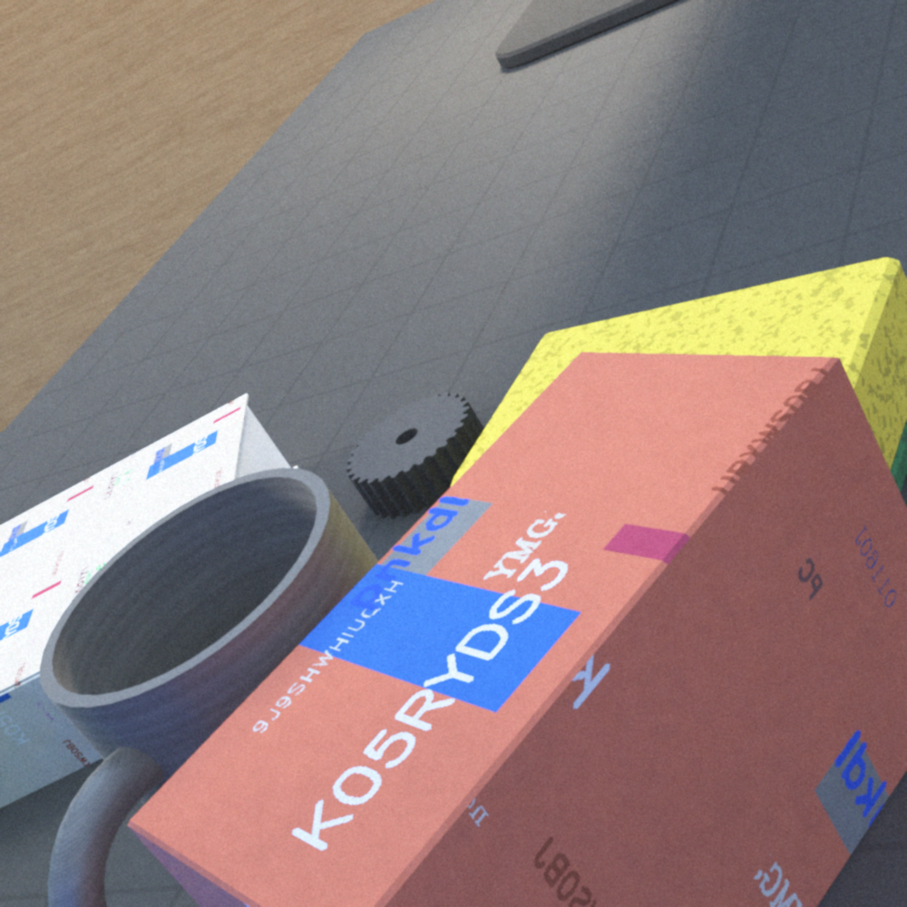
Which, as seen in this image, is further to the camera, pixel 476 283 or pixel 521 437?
pixel 476 283

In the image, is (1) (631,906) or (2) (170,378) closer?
(1) (631,906)

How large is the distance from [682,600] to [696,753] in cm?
2.5

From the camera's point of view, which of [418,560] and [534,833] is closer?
[534,833]

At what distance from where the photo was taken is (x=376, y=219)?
27.51 inches

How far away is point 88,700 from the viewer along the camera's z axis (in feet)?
0.840

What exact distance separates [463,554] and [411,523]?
185 millimetres

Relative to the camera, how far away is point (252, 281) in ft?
2.363

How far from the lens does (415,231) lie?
2.139ft

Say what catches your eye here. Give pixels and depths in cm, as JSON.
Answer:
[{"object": "gear", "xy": [414, 454], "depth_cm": 43.0}]

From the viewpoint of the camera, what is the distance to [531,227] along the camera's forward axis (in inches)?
22.86

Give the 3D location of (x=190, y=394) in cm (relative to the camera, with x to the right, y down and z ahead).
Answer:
(-12.0, -2.7, 62.8)

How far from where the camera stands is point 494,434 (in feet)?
1.219

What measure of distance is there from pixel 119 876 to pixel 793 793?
19.4 cm

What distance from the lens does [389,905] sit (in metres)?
0.185

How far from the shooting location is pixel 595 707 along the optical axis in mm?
206

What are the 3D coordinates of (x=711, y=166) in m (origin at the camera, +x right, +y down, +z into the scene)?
(0.100, -0.111, 0.536)

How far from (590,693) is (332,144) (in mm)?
711
